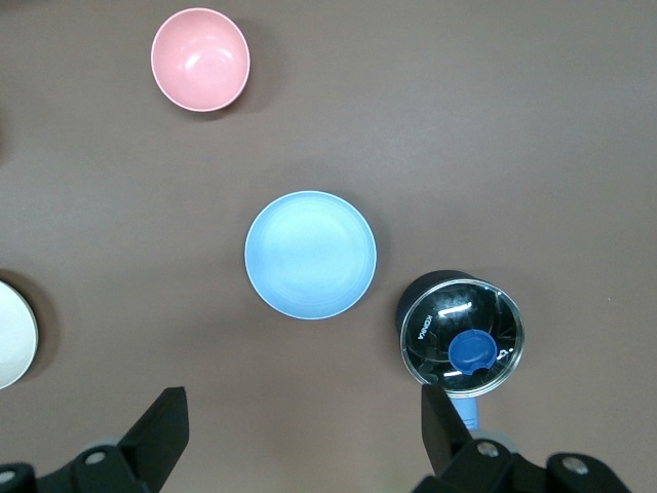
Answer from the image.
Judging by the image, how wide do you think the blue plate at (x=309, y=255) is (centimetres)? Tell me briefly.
Best guess: 20.0 centimeters.

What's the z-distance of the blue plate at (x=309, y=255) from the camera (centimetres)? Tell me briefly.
About 61.9 centimeters from the camera.

